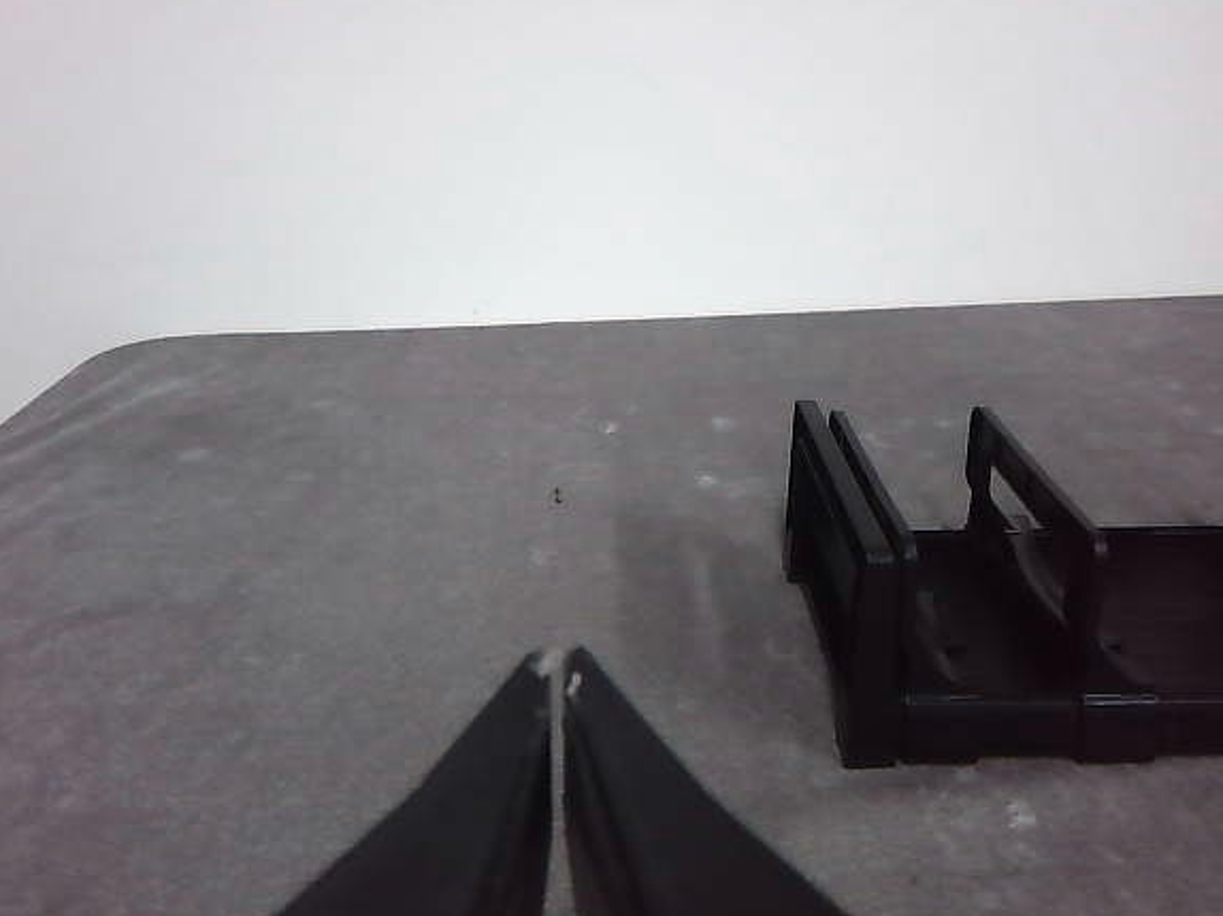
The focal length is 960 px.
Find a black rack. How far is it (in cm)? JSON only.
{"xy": [1010, 608], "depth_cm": 35.7}
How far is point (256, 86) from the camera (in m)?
0.673
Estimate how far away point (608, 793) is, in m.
0.087
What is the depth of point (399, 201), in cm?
70.4
